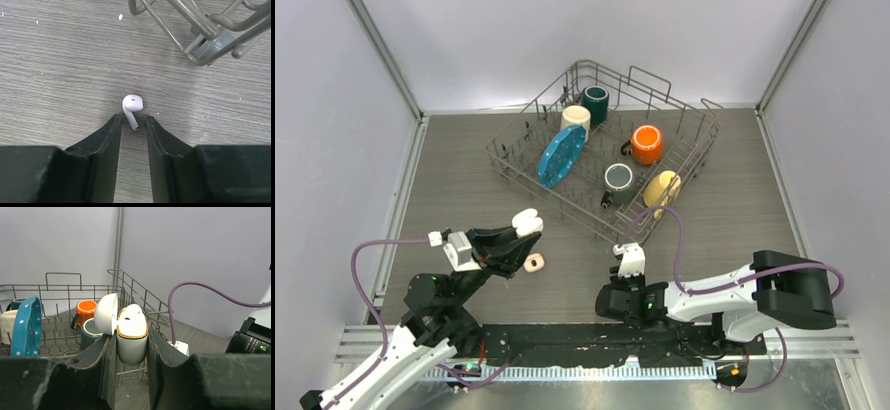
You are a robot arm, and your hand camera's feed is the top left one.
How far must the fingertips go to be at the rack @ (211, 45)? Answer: The gap is 8.6 cm.
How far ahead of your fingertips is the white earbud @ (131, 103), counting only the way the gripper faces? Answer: About 0.7 cm along the axis.
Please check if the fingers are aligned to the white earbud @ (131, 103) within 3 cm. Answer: yes
